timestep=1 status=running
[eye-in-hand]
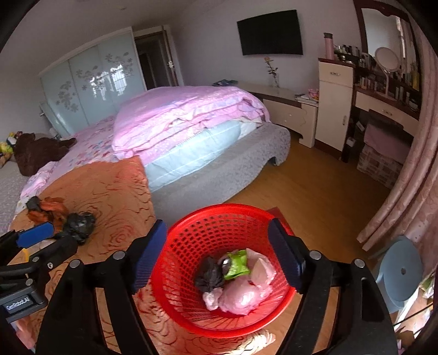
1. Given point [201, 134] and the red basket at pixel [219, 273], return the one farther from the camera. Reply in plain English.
Of point [201, 134] and the red basket at pixel [219, 273], the one sitting further away is point [201, 134].
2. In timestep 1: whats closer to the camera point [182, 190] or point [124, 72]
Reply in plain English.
Comparing how far point [182, 190] and point [124, 72] are from the camera, the nearer is point [182, 190].
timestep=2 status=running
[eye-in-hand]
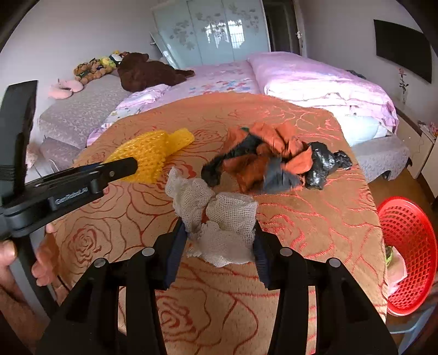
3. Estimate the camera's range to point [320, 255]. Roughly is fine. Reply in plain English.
The distance between the lens and point [320, 255] is 5 inches.
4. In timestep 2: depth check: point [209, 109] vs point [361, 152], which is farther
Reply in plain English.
Of point [209, 109] and point [361, 152], the more remote from the camera is point [361, 152].
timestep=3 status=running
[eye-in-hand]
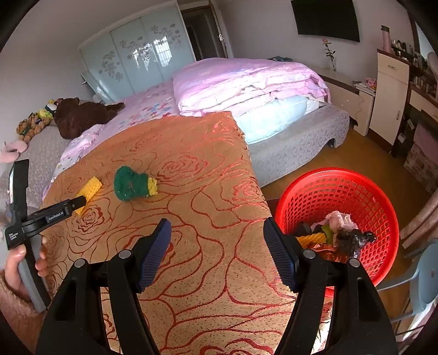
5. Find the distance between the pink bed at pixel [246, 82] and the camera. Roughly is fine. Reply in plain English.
The pink bed at pixel [246, 82] appears at a camera distance of 27 inches.
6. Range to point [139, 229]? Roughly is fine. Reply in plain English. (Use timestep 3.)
From the look of it, point [139, 229] is 7 inches from the camera.
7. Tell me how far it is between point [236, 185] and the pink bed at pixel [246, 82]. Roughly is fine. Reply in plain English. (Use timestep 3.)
Measured point to point, point [236, 185] and the pink bed at pixel [246, 82] are 26 inches apart.
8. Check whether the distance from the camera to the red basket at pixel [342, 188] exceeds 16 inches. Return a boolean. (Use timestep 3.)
False
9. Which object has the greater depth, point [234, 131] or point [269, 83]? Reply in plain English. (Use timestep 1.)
Ranking point [234, 131] and point [269, 83] by depth, the farther comes out as point [269, 83].
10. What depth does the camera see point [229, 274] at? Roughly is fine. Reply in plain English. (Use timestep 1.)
The camera is separated from point [229, 274] by 10 inches.
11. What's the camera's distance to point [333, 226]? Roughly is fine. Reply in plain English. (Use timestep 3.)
The camera depth at point [333, 226] is 10 inches.
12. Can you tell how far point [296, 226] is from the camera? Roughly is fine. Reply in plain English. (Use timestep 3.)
The distance between the lens and point [296, 226] is 12 inches.
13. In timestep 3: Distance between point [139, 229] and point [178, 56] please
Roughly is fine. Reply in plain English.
A string stretched from point [139, 229] to point [178, 56] would measure 147 inches.
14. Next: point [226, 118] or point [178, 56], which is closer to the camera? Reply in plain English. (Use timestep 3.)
In the depth comparison of point [226, 118] and point [178, 56], the closer one is point [226, 118].
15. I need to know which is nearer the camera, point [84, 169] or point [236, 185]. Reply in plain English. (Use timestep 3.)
Looking at point [84, 169] and point [236, 185], the camera sits closer to point [236, 185].
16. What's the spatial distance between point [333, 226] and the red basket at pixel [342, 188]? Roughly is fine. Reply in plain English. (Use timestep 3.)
The 3D distance between point [333, 226] and the red basket at pixel [342, 188] comes to 3 inches.
